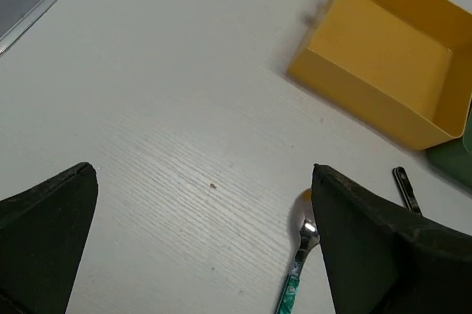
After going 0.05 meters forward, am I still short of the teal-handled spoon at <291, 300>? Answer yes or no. no
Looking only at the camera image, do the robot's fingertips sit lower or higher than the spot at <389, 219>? higher
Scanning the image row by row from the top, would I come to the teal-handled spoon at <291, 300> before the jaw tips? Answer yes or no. no
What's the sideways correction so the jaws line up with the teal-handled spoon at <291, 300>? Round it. 8 centimeters right
